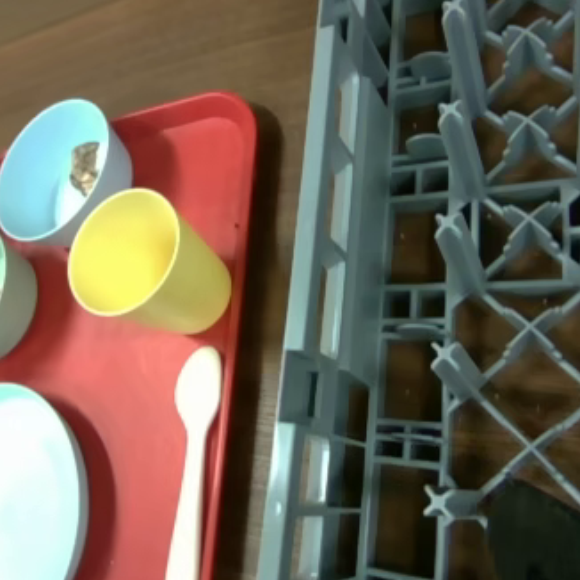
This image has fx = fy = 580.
- required lateral move for the yellow cup at x=141, y=258: left
- gripper lateral delta to the red tray at x=230, y=153 (inches; positive means right): 0.3
- the rack at x=541, y=242 side relative to gripper (left/right): right
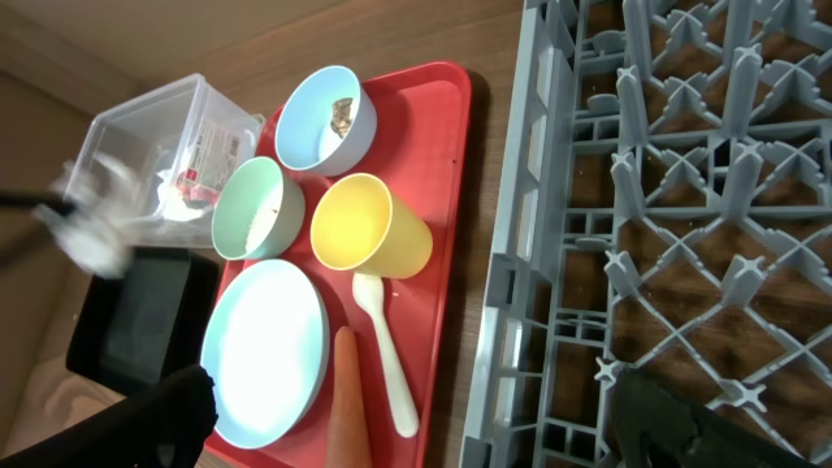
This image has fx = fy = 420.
- required lateral move for the rack at x=676, y=195: right
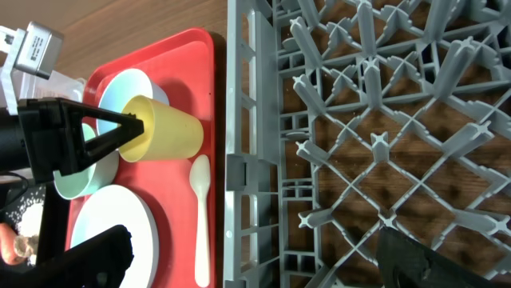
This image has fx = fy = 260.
- required lateral move for the light-blue bowl at x=128, y=84: left
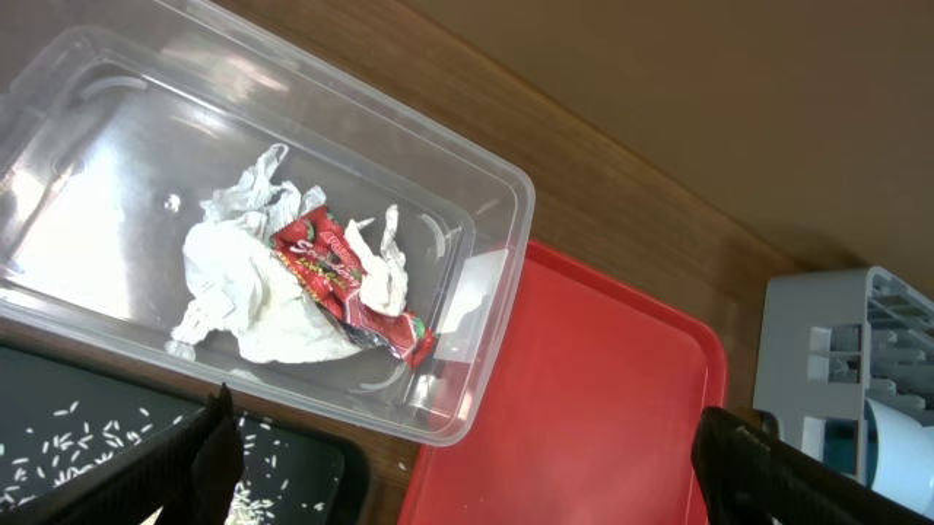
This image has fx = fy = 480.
- required lateral move for the tub at x=496, y=219: right
